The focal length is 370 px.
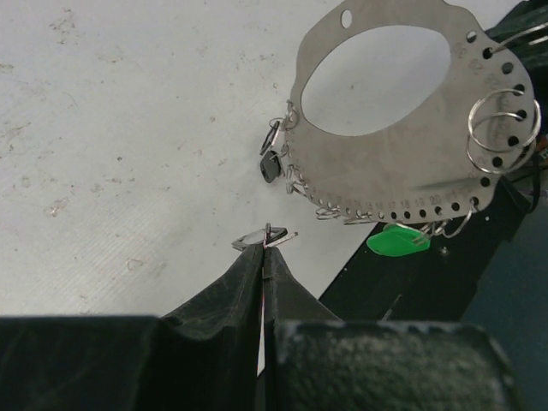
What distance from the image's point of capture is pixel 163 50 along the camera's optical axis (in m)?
0.36

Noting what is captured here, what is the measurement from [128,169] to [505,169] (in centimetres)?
29.4

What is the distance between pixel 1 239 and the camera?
0.30 meters

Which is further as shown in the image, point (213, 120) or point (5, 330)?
point (213, 120)

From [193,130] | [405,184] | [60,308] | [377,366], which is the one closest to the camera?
[377,366]

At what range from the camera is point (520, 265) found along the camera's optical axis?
0.42m

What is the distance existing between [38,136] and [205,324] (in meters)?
0.32

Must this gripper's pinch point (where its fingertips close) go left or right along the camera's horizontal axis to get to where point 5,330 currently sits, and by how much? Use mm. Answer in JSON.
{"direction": "left", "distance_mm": 20}

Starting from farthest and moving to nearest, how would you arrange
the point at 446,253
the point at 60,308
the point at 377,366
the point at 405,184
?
the point at 446,253
the point at 60,308
the point at 405,184
the point at 377,366

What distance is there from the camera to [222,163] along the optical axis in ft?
1.17

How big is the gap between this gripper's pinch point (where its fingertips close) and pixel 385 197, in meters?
0.07

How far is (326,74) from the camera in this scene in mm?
407

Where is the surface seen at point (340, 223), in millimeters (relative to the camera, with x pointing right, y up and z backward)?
(67, -18, -375)

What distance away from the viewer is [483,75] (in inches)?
5.27

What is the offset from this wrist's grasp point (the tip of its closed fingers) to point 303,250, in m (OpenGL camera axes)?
(0.032, -0.025, -0.209)

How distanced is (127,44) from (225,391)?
374 mm

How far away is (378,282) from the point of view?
1.213ft

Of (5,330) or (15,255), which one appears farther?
(15,255)

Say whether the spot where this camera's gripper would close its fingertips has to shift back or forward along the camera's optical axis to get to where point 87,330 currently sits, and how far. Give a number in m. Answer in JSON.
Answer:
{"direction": "back", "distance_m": 0.116}

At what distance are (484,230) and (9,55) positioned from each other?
50.6 cm

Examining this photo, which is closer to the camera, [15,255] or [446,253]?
[15,255]

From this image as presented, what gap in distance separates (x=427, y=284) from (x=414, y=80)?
236mm

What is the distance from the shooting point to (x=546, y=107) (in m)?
0.18

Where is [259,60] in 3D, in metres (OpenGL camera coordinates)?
(-0.015, 0.152, -0.390)

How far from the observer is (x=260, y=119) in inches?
14.79

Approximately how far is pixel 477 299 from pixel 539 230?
0.421 ft

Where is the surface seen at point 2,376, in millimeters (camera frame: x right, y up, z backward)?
(-22, -14, -30)
